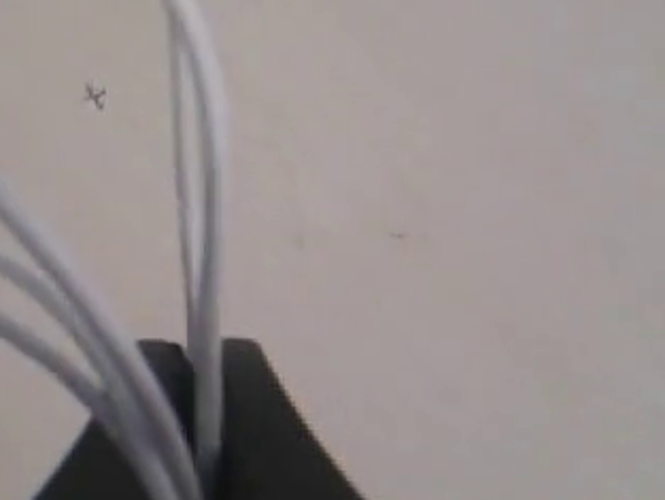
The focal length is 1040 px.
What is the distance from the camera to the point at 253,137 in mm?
334

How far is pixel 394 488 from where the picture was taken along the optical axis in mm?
326

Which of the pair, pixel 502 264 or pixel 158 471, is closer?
pixel 158 471

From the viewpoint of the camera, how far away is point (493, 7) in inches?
14.17

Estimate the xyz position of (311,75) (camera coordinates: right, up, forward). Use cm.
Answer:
(-0.6, 5.7, 34.2)

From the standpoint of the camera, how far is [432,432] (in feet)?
1.088

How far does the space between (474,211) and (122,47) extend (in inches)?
4.92

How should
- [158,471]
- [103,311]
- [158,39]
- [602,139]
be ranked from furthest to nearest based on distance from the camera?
[602,139] > [158,39] > [103,311] > [158,471]

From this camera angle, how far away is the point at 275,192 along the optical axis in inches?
13.10

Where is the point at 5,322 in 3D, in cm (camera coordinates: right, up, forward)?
(-9.7, -2.2, 30.8)

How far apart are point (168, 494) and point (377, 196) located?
0.255 meters

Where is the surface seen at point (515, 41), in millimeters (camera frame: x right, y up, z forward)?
(61, 70, 360)

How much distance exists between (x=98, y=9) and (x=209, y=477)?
0.256 m

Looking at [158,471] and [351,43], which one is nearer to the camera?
[158,471]

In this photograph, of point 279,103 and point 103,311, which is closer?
point 103,311

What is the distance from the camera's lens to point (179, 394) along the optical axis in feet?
0.338

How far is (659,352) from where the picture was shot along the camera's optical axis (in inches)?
13.84

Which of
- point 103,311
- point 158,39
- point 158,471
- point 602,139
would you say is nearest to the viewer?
point 158,471

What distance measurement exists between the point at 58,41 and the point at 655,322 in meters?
0.209

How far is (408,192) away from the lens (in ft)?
1.123

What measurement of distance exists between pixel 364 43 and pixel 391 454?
0.130m

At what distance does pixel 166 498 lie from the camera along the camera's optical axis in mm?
88

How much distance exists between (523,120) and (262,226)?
9.5 centimetres
